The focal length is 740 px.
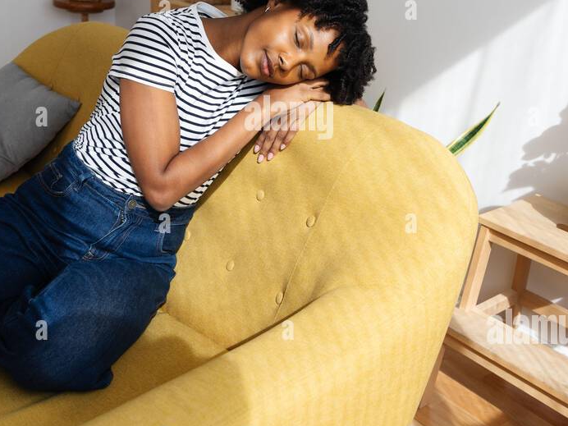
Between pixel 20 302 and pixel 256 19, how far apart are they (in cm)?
70

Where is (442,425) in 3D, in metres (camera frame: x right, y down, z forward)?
(0.43, 0.57, 2.04)

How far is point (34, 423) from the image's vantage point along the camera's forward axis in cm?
133

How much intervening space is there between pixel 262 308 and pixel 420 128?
3.84 ft

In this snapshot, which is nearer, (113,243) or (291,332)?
(291,332)

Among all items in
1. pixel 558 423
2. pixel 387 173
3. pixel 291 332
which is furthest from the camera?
pixel 558 423

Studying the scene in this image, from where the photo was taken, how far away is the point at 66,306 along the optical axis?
135 cm

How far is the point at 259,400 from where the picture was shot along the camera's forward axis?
3.61 feet

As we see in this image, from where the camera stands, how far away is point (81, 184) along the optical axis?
1519 millimetres

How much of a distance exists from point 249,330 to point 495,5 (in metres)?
1.22

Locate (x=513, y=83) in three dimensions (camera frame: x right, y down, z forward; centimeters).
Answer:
(66, -37, 211)

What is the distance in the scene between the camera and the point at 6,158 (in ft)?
7.38

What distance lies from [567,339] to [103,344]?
1.36 m

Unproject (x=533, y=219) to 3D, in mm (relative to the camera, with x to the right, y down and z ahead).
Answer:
(649, 16, 1923)

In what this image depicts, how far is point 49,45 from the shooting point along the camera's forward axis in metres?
2.50

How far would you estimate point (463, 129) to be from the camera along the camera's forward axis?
2.27 metres

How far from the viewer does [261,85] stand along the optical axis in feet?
5.13

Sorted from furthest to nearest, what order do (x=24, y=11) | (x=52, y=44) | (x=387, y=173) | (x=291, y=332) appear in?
(x=24, y=11) → (x=52, y=44) → (x=387, y=173) → (x=291, y=332)

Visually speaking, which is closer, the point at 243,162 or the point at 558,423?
the point at 243,162

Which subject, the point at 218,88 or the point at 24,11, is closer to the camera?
the point at 218,88

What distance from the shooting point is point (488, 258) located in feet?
6.98

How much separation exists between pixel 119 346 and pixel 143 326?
8 centimetres

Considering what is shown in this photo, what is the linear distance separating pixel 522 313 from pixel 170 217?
46.2 inches
